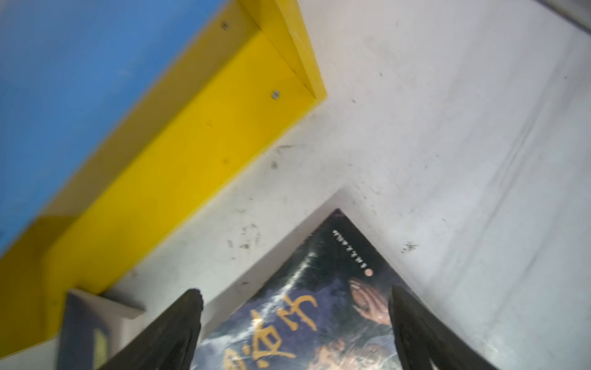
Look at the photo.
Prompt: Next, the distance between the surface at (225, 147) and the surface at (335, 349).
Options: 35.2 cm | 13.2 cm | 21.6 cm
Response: 21.6 cm

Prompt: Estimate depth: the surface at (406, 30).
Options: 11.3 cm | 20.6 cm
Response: 20.6 cm

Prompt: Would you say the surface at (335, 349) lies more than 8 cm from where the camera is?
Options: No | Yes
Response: Yes

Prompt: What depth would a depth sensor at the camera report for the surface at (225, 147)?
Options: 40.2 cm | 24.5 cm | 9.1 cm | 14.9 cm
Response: 24.5 cm

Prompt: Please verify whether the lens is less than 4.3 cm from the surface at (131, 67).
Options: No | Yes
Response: No

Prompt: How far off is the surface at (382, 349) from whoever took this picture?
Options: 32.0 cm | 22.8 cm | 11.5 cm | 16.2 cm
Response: 16.2 cm

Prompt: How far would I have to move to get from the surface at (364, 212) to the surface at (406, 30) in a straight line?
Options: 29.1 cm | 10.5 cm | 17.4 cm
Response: 17.4 cm

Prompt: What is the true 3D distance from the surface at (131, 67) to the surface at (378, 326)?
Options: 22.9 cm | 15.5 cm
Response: 22.9 cm

